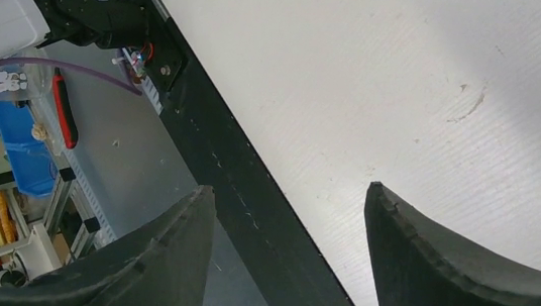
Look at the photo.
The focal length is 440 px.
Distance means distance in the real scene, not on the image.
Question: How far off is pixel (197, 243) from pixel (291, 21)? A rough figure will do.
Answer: approx. 343 mm

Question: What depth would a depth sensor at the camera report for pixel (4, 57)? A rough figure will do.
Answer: approx. 496 mm

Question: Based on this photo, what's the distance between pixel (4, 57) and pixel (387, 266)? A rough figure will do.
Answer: approx. 520 mm

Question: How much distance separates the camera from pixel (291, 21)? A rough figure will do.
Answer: approx. 426 mm

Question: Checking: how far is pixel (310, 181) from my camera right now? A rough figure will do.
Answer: approx. 459 mm

